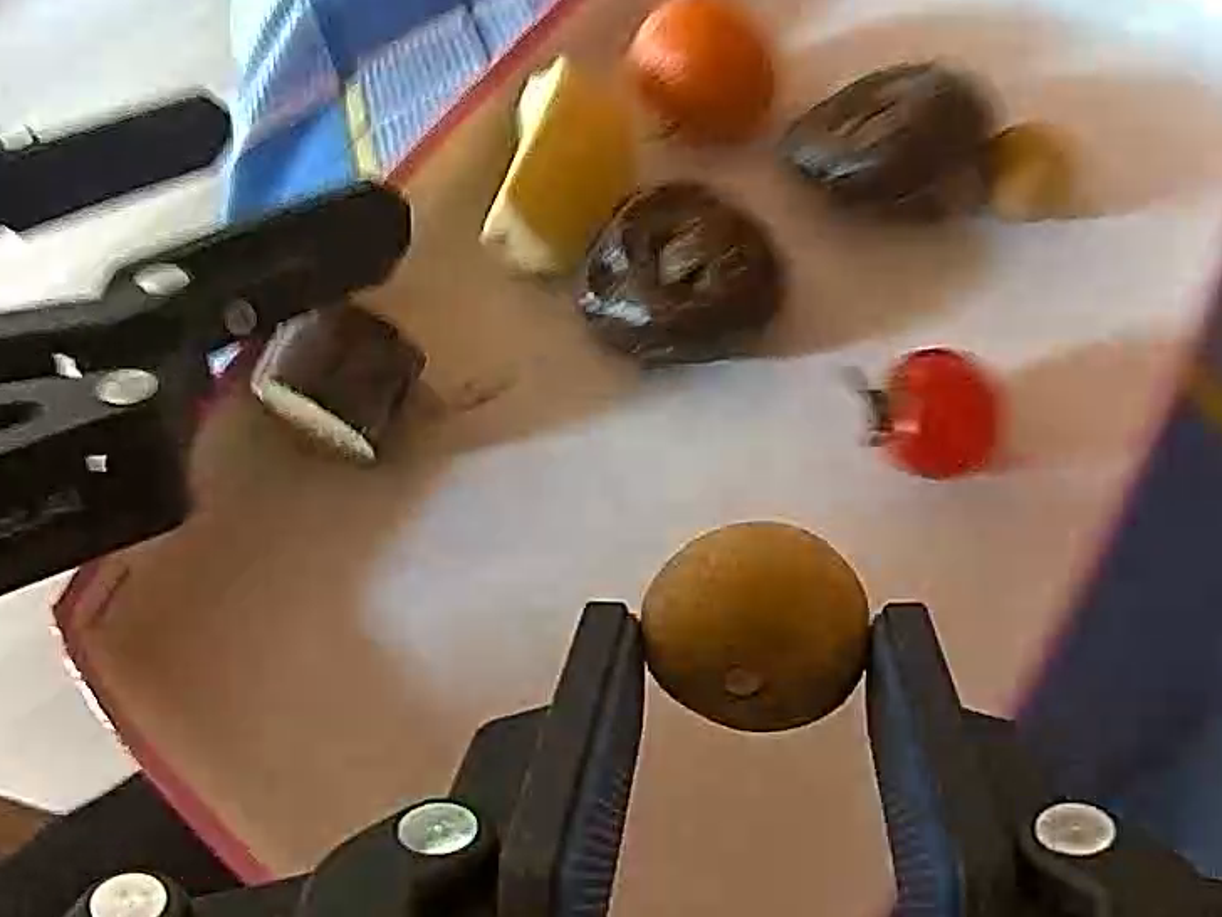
Does dragging the small red fruit at (944, 415) leftward take it away from the middle of the image?
Options: no | yes
no
If the small brown round fruit at (759, 625) tows the small red fruit at (944, 415) behind it, which way is the pair heading in the image, right or left?
Options: left | right
left
Suppose a depth-based mist overlay is applied to the picture. Which of the small red fruit at (944, 415) or the small brown round fruit at (759, 625) would be hidden more by the mist?
Options: the small red fruit | the small brown round fruit
the small red fruit
Starting from the middle of the photo, should the arm slide right or left to touch the pink-rimmed white tray at (1060, 459)?
Options: right | left
right
If the pink-rimmed white tray at (1060, 459) slid sideways at a constant speed, which way, left or right, would get it out of the photo sooner?
Options: left | right
right
If objects in the photo were listed from top to bottom, which of the small brown round fruit at (759, 625) or the small red fruit at (944, 415) would come later?
Options: the small red fruit | the small brown round fruit
the small brown round fruit
